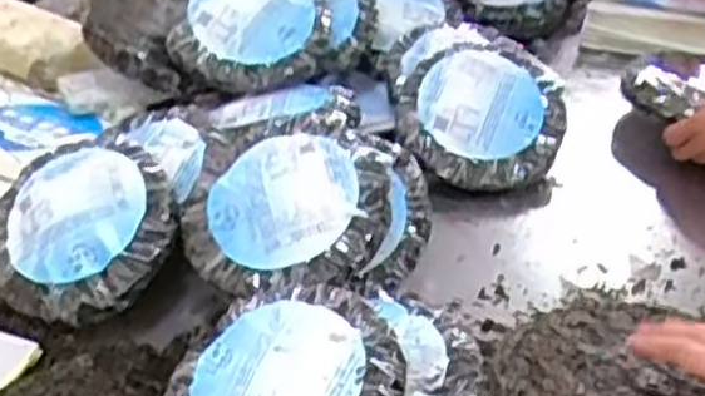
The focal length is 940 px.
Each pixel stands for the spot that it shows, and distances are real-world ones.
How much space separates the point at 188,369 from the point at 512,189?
0.437m

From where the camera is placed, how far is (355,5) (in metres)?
1.191

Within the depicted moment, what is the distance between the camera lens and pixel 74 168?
0.963m

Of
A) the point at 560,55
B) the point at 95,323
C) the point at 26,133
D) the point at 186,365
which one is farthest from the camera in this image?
the point at 560,55

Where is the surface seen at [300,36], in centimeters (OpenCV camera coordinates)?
(-6.0, -18.9, 113.1)

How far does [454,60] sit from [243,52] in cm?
24.3

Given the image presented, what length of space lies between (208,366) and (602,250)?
447 millimetres

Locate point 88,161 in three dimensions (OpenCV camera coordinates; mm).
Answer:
(-261, -36, 964)

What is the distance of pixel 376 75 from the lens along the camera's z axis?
1.215m

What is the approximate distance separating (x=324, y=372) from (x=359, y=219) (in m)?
0.168

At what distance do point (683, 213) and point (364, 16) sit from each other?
1.510ft

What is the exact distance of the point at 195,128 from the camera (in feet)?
3.308

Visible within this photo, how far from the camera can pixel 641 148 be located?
3.590ft

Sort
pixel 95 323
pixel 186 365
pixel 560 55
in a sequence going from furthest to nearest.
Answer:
pixel 560 55, pixel 95 323, pixel 186 365

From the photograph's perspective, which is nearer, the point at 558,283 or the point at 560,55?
the point at 558,283

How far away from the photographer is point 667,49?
125.1 centimetres

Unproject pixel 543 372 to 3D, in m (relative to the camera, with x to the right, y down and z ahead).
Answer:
(0.133, 0.122, 0.646)

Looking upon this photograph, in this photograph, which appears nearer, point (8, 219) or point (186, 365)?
point (186, 365)

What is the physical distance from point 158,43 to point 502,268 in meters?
0.490

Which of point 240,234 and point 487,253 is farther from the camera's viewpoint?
point 487,253

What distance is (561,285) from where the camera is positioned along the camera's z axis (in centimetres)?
95.9

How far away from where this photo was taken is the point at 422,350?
0.814 m

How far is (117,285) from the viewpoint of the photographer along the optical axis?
906 millimetres
